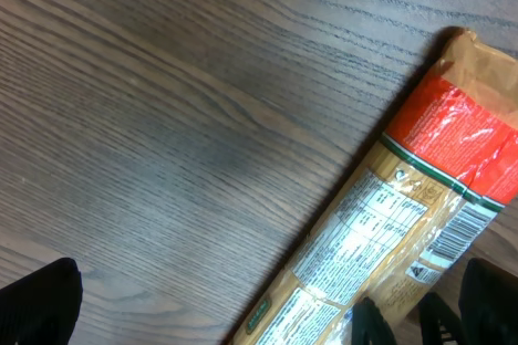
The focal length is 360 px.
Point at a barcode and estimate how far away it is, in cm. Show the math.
Location: (474, 217)
Opposite edges: (433, 263), (483, 207)
Size in the image = sqrt((483 - 433)**2 + (263 - 207)**2) = 75 px
Real size ~ 4.3 cm
Distance = focal length * real size / size in the image = 360 * 4.3 / 75 = 20.6 cm
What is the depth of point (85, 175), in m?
0.23
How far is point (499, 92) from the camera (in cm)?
18.0
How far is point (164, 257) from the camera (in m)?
0.25
